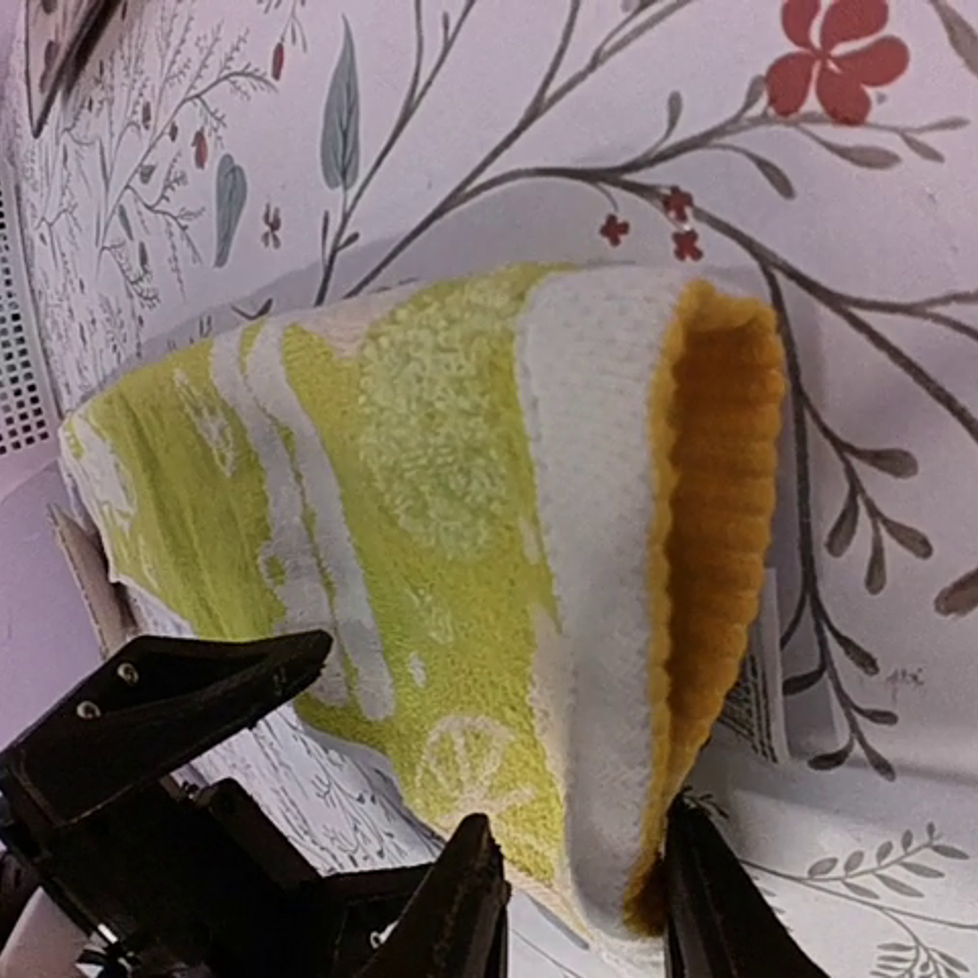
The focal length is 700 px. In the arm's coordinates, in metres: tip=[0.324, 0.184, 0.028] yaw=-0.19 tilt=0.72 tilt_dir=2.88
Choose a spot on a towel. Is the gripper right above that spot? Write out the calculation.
Towel: pixel (500, 477)
Where the gripper would land: (583, 839)
Error right in the picture ~ -0.015 m
Error up in the picture ~ 0.052 m
Picture right, in the arm's axes = (cos(yaw), sin(yaw)) = (cos(-0.19), sin(-0.19)) = (0.982, -0.189)
Picture up, in the arm's axes = (-sin(yaw), cos(yaw)) = (0.189, 0.982)
Move = error right * picture right + error up * picture up = -0.015 * (0.982, -0.189) + 0.052 * (0.189, 0.982) = (-0.005, 0.054) m
Goal = tip + move = (0.324, 0.184) + (-0.005, 0.054) = (0.319, 0.238) m
Distance to move = sqrt((-0.005)**2 + 0.054**2) = 0.054 m
Lined up (within 0.02 m)? 0.054 >= 0.02, so no
